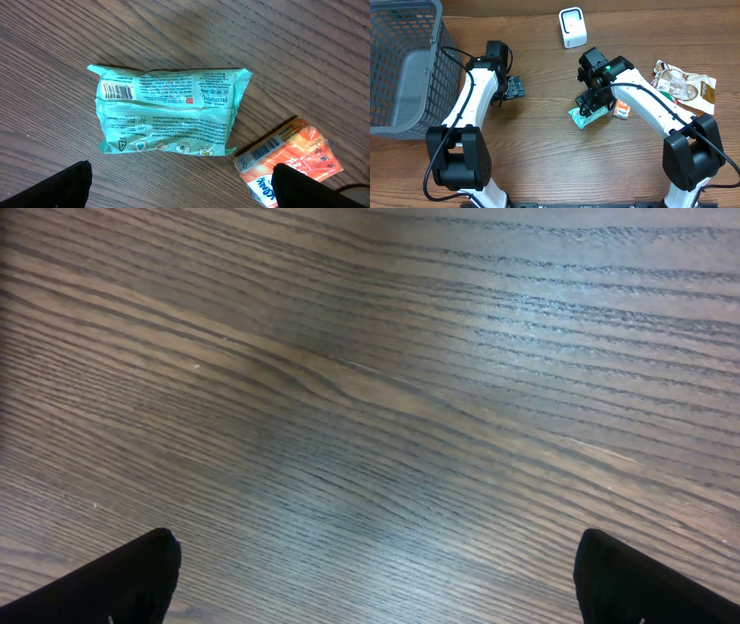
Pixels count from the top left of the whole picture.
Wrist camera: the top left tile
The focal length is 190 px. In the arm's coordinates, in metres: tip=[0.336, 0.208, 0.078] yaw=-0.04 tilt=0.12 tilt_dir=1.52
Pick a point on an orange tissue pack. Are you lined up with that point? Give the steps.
Orange tissue pack: pixel (290, 159)
Spot straight below the gripper: (183, 122)
Gap right in the picture ≈ 0.090 m
Gap up in the picture ≈ -0.031 m
Picture right, in the arm's axes = (cos(yaw), sin(yaw)) = (cos(-0.04), sin(-0.04)) = (0.999, -0.040)
Picture up, in the arm's axes = (-sin(yaw), cos(yaw)) = (0.040, 0.999)
Move = gap right × picture right + gap up × picture up = 0.090 × (0.999, -0.040) + (-0.031) × (0.040, 0.999) = (0.089, -0.035) m
Goal = tip + move = (0.336, 0.208) + (0.089, -0.035) = (0.425, 0.173) m
Distance to move = √(0.089² + (-0.035)²) = 0.096 m
Lined up (within 0.02 m)? 0.096 ≥ 0.02, so no
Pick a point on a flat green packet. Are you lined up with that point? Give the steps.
Flat green packet: pixel (167, 112)
Spot straight below the gripper: (183, 122)
Gap right in the picture ≈ -0.013 m
Gap up in the picture ≈ 0.008 m
Picture right, in the arm's axes = (cos(yaw), sin(yaw)) = (cos(-0.04), sin(-0.04)) = (0.999, -0.040)
Picture up, in the arm's axes = (-sin(yaw), cos(yaw)) = (0.040, 0.999)
Move = gap right × picture right + gap up × picture up = -0.013 × (0.999, -0.040) + 0.008 × (0.040, 0.999) = (-0.013, 0.009) m
Goal = tip + move = (0.336, 0.208) + (-0.013, 0.009) = (0.323, 0.217) m
Distance to move = √((-0.013)² + 0.009²) = 0.016 m
Lined up (within 0.02 m)? 0.016 < 0.02, so yes
